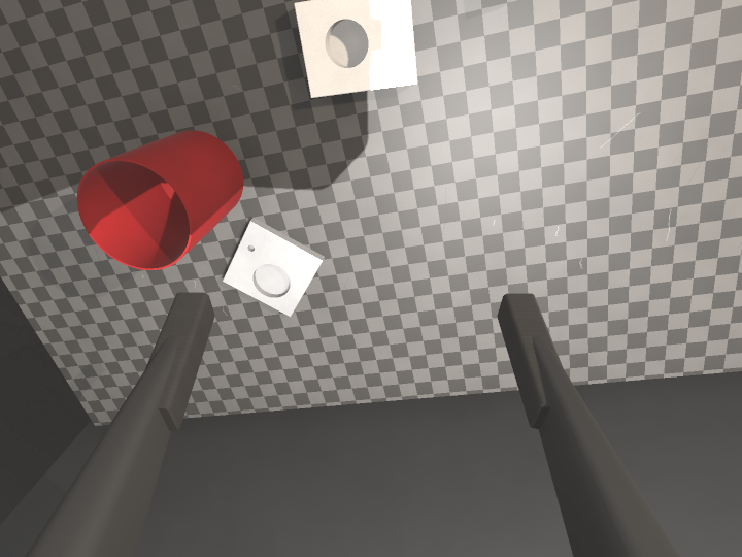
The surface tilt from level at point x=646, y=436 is 90°.
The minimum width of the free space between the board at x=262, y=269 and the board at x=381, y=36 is 10.7 cm.
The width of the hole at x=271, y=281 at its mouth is 3.2 cm.
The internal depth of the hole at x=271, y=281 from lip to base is 0.6 cm.
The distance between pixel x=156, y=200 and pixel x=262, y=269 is 9.5 cm.
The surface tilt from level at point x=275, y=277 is 0°.
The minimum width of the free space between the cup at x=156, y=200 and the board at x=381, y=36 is 7.6 cm.
